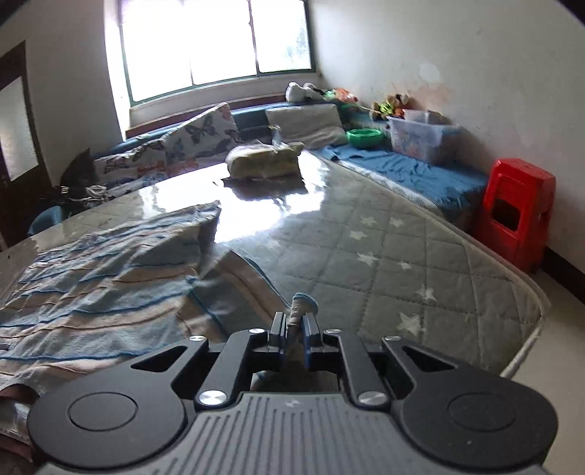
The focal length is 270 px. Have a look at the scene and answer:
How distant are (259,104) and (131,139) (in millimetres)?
1203

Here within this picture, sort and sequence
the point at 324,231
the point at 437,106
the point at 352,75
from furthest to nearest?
the point at 352,75
the point at 437,106
the point at 324,231

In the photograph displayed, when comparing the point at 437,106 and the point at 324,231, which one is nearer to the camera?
the point at 324,231

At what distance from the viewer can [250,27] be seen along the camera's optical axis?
2.15 meters

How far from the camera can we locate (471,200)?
1.09 meters

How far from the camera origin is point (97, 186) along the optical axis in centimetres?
145.6

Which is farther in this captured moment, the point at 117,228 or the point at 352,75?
the point at 352,75

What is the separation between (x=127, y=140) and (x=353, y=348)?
2.37m

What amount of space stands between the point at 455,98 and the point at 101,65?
2.57 metres

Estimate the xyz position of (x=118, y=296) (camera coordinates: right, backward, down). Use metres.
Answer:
(-0.195, -0.261, 0.049)

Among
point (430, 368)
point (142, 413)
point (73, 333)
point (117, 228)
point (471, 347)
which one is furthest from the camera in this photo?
point (117, 228)

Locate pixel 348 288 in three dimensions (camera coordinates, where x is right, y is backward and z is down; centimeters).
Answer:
(5.3, -25.2, 3.3)

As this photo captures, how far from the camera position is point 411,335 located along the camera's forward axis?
19.6 cm

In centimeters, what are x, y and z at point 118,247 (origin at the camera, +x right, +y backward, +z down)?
(-26.2, -35.4, -0.8)

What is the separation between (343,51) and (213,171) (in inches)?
93.50

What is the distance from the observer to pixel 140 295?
0.861ft

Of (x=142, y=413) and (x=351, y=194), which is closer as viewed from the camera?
(x=142, y=413)

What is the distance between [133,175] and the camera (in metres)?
1.66

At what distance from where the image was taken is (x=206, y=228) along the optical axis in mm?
383

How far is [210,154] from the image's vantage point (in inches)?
71.82

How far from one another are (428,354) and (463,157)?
71.38 inches

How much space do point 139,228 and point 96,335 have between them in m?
0.24

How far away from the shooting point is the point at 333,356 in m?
0.09
